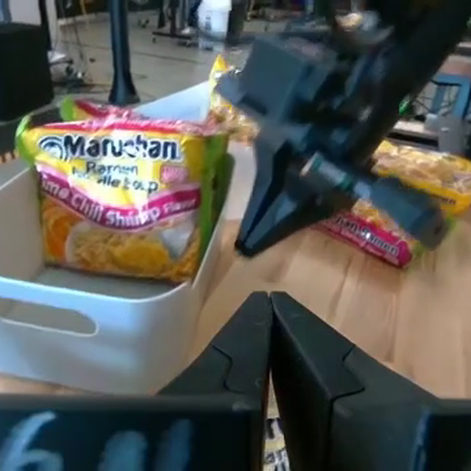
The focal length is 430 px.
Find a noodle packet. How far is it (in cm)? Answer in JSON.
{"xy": [124, 168], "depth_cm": 27.9}
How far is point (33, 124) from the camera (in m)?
0.28
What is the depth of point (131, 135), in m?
0.28
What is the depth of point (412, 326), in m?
0.30
